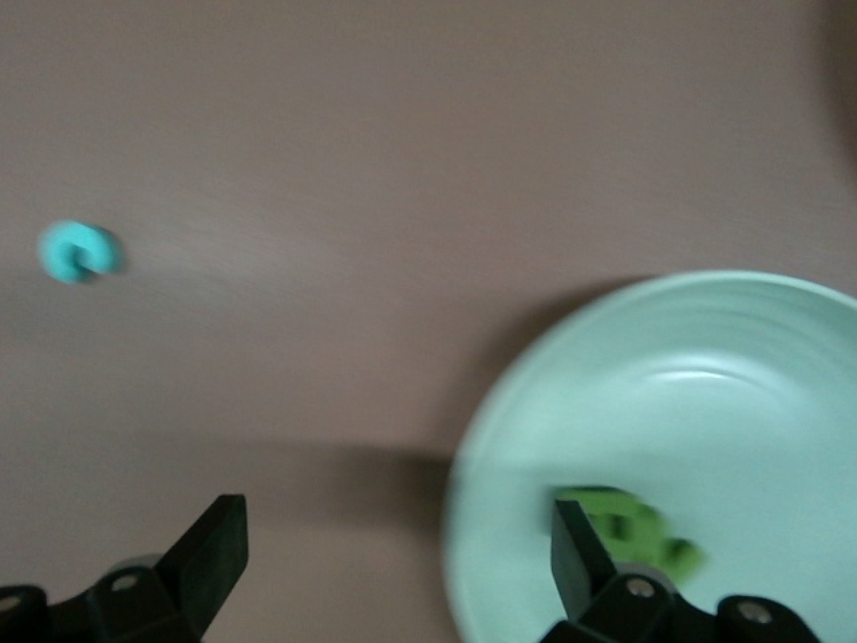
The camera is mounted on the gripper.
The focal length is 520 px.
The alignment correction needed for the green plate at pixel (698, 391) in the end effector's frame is 11.6 cm to the right and 3.3 cm up.
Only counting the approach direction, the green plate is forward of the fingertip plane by 4.5 cm.
